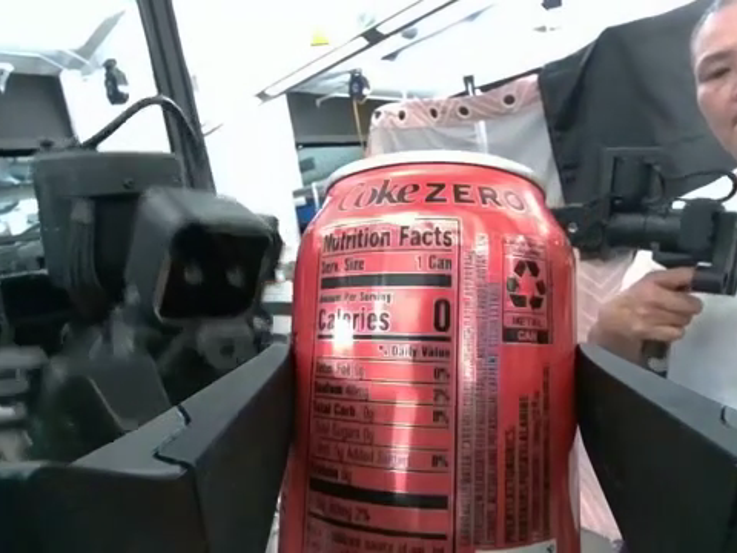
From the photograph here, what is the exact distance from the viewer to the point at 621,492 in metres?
0.084

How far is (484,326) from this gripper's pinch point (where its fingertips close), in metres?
0.027

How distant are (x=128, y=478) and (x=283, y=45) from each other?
4500 millimetres

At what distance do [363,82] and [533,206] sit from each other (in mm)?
4479

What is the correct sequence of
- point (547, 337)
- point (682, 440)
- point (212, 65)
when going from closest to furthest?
point (682, 440), point (547, 337), point (212, 65)

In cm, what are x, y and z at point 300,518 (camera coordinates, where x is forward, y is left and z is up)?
(9.1, 1.2, -4.4)

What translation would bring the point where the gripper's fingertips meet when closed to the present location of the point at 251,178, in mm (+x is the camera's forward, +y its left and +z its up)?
(3967, 961, 810)

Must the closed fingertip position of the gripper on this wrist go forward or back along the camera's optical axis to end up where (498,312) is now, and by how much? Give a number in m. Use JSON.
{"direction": "back", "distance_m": 0.023}

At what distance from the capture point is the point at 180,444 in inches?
2.53

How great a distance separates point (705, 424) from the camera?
6.7 cm

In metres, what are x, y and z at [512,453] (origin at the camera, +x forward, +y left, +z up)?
(0.083, -0.024, -0.030)

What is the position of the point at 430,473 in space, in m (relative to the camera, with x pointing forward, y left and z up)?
(0.081, -0.010, -0.032)

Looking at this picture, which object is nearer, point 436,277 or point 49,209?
point 436,277

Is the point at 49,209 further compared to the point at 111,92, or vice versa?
the point at 111,92

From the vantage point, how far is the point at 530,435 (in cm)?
8.5

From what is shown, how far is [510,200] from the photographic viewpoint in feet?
0.309

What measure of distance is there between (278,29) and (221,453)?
4533mm

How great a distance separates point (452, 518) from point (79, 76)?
5175mm

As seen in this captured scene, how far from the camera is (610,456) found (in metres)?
0.087

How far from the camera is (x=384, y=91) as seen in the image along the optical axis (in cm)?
413.1

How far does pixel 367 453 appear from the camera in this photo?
0.277 ft

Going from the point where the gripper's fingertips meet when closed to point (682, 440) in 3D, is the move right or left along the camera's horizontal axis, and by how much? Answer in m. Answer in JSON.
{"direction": "right", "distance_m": 0.030}

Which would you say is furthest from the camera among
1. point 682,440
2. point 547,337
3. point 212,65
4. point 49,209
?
point 212,65

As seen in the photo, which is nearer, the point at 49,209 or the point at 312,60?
the point at 49,209

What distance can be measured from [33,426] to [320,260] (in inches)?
4.93

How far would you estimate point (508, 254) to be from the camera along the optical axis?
0.290 feet

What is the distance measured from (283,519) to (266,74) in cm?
437.4
